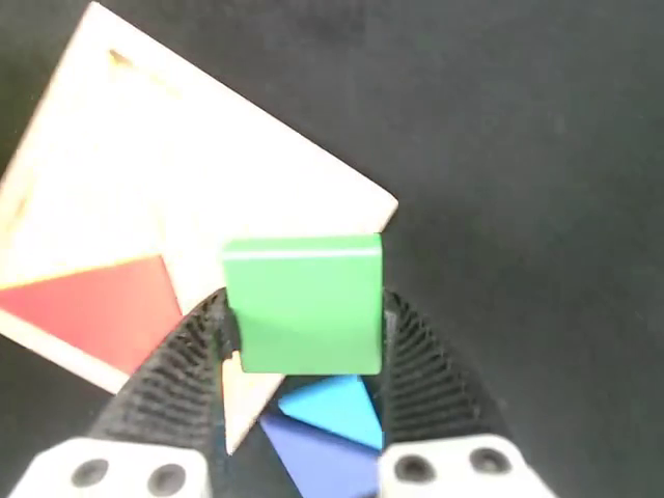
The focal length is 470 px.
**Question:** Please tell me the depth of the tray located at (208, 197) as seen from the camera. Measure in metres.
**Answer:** 0.173 m

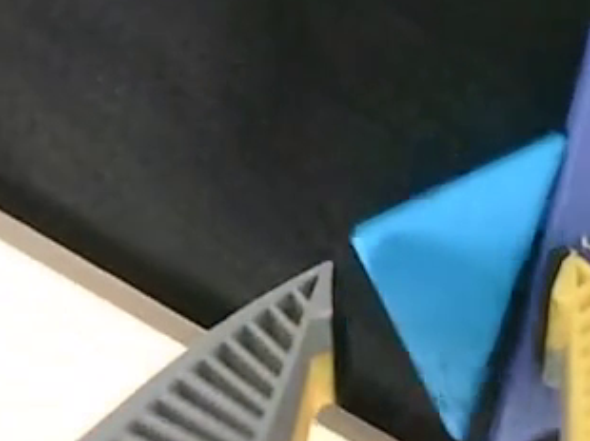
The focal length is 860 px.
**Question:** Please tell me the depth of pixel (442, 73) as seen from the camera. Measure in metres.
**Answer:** 0.125 m

